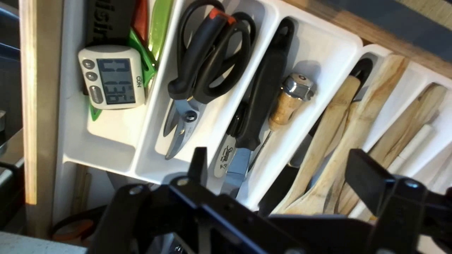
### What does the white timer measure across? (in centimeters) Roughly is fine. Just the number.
6

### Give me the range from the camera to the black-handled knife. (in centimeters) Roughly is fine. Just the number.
30

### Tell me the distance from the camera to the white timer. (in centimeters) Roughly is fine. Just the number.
30

